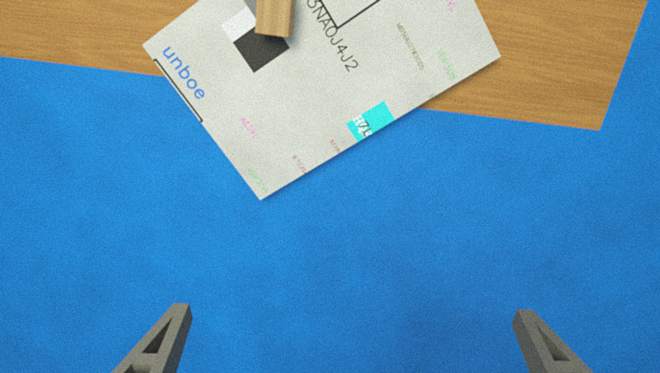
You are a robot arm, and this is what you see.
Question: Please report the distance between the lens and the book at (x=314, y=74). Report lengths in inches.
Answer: 14.3 inches, roughly.

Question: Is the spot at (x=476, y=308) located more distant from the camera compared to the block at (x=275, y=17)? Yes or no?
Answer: Yes.

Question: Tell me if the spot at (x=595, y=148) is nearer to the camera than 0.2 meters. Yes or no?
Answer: No.

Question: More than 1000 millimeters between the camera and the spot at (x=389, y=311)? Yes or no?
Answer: No.

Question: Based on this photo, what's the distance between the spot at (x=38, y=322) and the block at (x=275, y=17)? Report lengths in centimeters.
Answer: Best guess: 46.2 centimeters.

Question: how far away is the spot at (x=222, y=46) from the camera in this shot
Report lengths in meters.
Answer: The depth is 0.358 meters.

